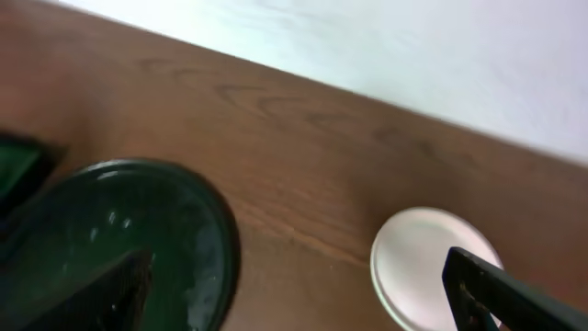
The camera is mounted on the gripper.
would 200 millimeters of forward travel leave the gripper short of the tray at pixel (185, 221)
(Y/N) Y.
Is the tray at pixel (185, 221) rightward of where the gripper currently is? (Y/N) N.
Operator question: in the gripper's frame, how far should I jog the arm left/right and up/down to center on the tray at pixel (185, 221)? Left: 166 millimeters; down: 200 millimeters.
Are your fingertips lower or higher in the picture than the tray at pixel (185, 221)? Lower.
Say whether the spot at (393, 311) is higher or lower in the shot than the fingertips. Lower.
